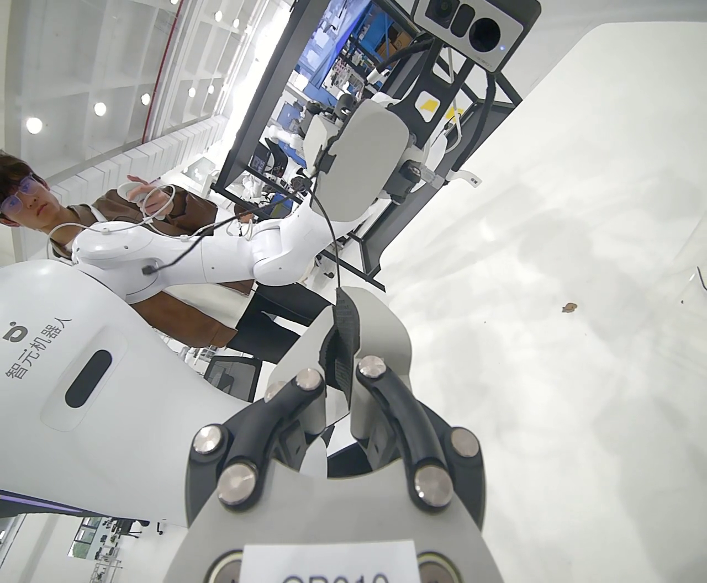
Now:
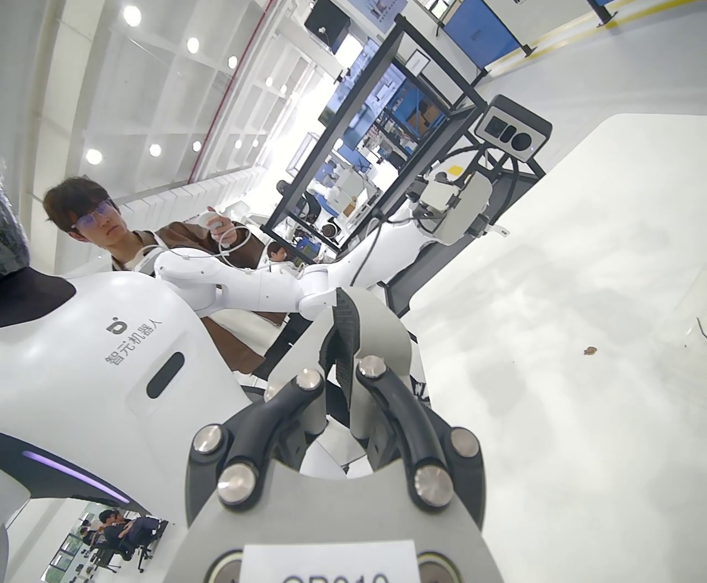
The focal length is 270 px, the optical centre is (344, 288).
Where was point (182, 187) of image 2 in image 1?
[136, 148]
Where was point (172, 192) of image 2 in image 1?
[126, 155]
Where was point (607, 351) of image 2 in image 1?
[592, 312]
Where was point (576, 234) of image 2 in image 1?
[561, 172]
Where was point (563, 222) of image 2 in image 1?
[546, 159]
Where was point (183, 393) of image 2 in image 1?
[114, 395]
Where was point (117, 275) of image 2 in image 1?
[21, 267]
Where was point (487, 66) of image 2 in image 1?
out of view
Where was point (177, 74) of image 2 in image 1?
[111, 17]
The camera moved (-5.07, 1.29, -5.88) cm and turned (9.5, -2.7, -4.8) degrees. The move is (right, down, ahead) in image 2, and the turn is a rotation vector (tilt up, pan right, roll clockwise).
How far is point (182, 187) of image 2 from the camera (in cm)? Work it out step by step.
In image 1: (136, 148)
Lens distortion: too large to triangulate
Depth ≈ 421.1 cm
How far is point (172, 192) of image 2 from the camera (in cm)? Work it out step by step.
In image 1: (126, 155)
Lens distortion: too large to triangulate
Depth ≈ 397.5 cm
